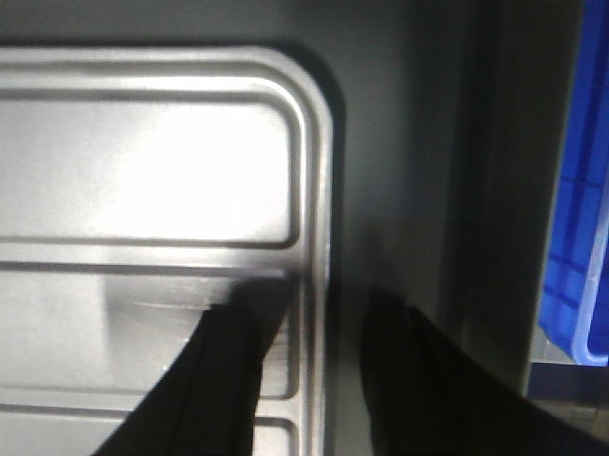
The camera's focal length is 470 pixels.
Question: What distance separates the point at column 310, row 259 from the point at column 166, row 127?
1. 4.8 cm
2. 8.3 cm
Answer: 1.

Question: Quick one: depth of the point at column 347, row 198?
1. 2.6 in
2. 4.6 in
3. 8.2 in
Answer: 2.

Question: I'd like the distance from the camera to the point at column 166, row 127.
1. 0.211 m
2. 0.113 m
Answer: 2.

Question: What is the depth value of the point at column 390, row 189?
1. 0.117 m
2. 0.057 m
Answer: 1.

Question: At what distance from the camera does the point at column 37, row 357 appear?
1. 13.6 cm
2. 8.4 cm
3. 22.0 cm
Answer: 1.

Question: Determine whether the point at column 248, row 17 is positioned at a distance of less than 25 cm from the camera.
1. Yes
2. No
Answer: 1.

